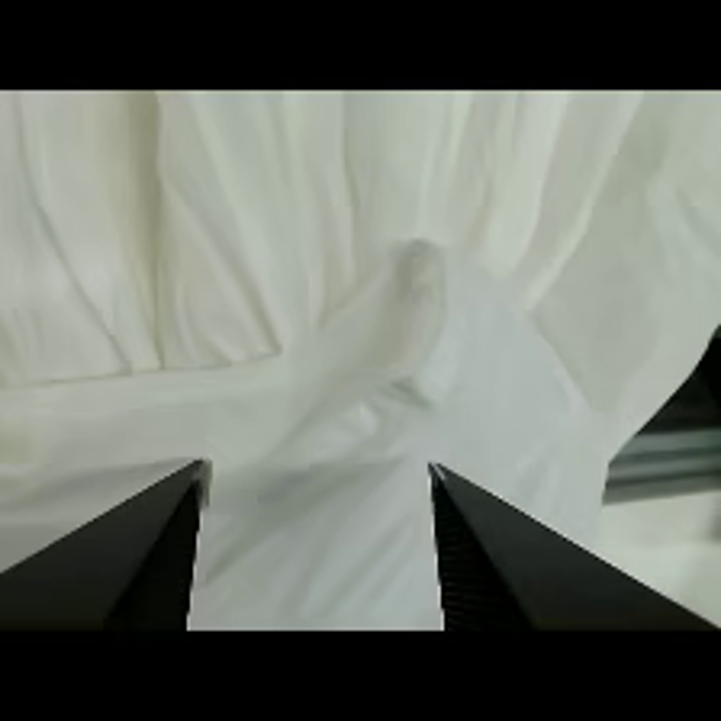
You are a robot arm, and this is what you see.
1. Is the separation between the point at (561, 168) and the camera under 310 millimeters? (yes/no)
yes
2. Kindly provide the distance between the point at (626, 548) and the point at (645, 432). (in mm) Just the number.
86
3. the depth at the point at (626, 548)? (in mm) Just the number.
505
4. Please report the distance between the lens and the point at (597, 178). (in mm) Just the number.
237
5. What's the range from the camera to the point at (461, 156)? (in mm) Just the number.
226
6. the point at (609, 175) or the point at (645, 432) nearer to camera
point at (609, 175)
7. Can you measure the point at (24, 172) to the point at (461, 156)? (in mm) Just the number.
128
